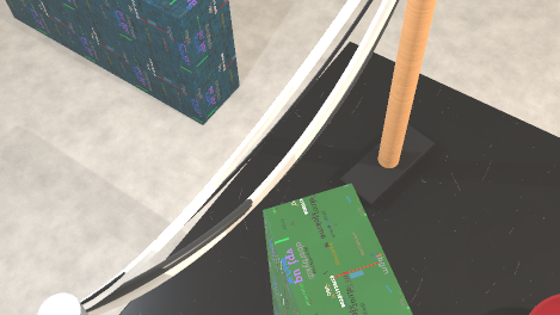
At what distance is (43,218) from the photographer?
156.6cm

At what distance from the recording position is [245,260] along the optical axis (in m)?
0.707

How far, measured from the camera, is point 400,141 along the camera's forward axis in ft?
2.316

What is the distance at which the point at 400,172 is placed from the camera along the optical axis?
0.747 m

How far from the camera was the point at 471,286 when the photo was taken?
682mm

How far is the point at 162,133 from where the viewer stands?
1.702 meters

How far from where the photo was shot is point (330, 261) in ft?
1.154
